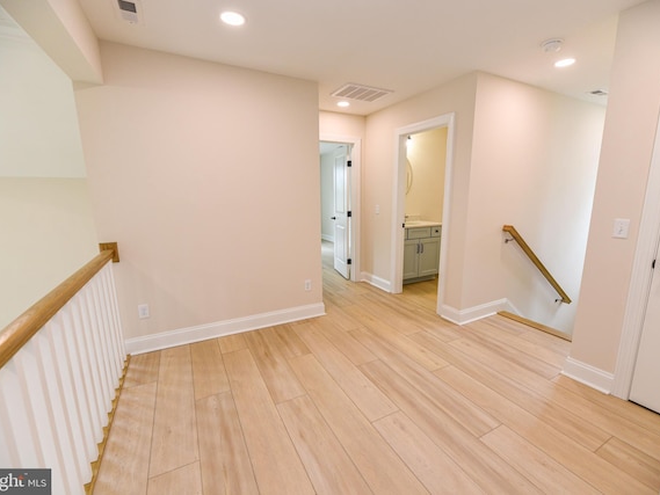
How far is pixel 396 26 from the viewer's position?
1999mm

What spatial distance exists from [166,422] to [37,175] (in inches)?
107

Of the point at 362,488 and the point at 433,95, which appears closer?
the point at 362,488

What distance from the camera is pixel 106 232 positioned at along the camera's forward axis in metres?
2.42

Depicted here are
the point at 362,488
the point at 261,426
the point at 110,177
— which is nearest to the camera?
the point at 362,488

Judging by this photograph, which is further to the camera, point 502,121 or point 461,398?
point 502,121

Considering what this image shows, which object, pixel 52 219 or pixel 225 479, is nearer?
pixel 225 479

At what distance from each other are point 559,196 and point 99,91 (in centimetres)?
474

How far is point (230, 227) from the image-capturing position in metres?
2.82

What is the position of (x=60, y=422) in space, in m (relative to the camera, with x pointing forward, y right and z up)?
(1.18, -1.03, -0.67)

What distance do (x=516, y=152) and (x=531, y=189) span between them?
0.51 m

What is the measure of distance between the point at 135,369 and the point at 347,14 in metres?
2.99

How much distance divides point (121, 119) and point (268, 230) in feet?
4.71

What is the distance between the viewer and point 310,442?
1645 mm

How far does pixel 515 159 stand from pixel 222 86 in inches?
117

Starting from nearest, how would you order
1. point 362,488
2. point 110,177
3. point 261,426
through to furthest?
point 362,488 < point 261,426 < point 110,177

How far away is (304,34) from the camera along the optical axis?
2123 millimetres

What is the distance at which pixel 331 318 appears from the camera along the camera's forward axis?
3.29 meters

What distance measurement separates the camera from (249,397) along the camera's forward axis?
2.03m

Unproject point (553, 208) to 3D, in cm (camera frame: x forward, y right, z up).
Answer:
(348, 275, 48)

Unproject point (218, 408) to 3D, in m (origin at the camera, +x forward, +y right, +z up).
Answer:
(1.94, -0.71, -1.04)

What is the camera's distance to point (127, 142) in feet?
7.81

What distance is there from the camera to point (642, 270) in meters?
1.78
